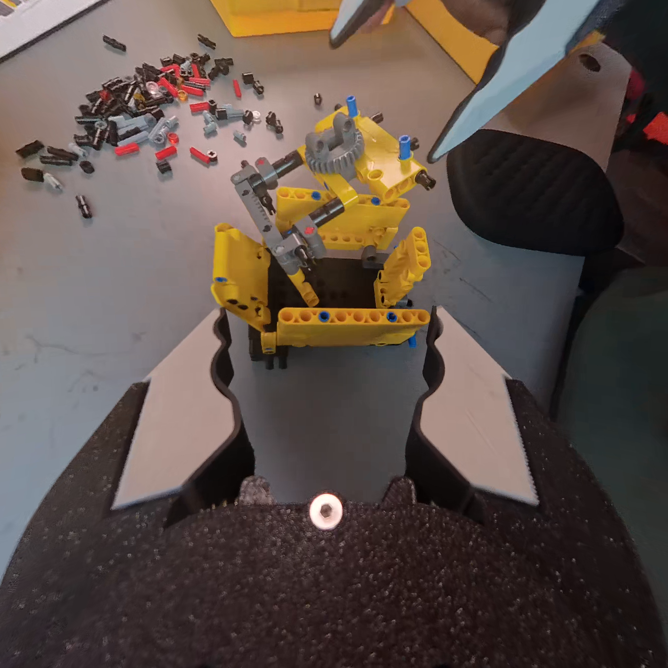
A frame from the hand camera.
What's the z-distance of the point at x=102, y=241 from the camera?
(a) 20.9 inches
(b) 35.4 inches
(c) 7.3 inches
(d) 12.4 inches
c
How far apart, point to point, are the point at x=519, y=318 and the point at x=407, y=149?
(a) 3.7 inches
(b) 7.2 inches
b
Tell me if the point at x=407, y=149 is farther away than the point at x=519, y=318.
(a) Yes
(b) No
b
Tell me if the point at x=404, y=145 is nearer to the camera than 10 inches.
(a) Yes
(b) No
a
